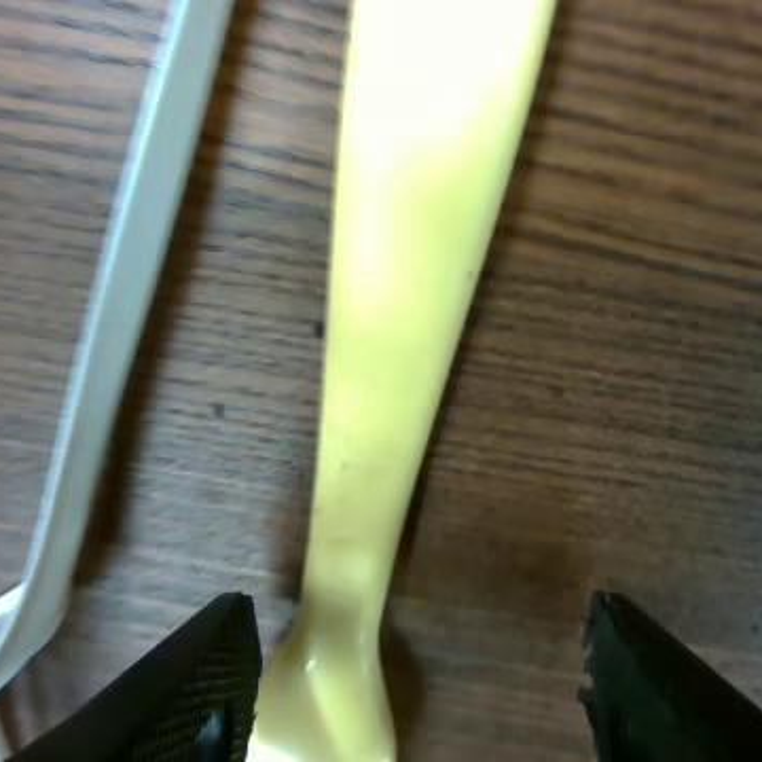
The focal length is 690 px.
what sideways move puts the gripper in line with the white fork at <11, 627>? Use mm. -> 65 mm to the left.
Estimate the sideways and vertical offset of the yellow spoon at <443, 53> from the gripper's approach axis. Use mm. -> 2 mm to the right, 72 mm up.
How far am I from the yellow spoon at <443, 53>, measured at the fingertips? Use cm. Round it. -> 7 cm.
